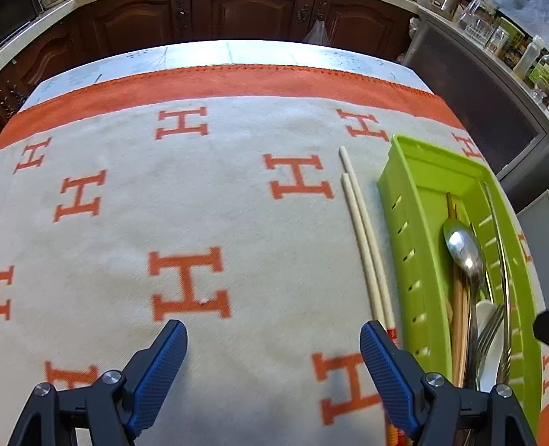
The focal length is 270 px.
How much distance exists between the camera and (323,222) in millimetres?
181

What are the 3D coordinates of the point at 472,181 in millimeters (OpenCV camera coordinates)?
(188, -46, 201)

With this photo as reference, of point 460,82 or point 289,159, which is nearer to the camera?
point 289,159

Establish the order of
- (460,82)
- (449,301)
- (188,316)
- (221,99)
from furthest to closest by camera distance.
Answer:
(460,82), (221,99), (449,301), (188,316)

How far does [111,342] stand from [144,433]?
0.189 feet

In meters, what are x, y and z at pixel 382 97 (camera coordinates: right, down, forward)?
(0.135, -0.162, 0.290)

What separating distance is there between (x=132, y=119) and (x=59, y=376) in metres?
0.223

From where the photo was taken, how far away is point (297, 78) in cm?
27.8

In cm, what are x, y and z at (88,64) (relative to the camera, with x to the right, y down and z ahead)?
(-29.1, -26.8, 29.2)

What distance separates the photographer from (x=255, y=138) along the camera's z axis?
21.4 centimetres

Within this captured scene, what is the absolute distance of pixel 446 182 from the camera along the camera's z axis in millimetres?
207

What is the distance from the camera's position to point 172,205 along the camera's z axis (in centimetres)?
17.3

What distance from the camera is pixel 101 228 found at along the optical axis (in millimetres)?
158

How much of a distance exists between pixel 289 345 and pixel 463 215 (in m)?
0.204

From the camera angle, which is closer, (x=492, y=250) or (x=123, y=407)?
(x=123, y=407)

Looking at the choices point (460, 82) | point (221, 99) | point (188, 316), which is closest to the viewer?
point (188, 316)

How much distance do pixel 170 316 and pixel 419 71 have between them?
38.07 inches

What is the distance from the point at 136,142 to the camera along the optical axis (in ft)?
0.656

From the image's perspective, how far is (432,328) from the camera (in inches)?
4.65

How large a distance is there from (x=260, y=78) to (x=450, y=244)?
250 millimetres

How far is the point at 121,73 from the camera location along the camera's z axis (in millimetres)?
270

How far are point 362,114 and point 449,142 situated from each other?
12.7 centimetres

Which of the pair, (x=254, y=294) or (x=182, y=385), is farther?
(x=254, y=294)
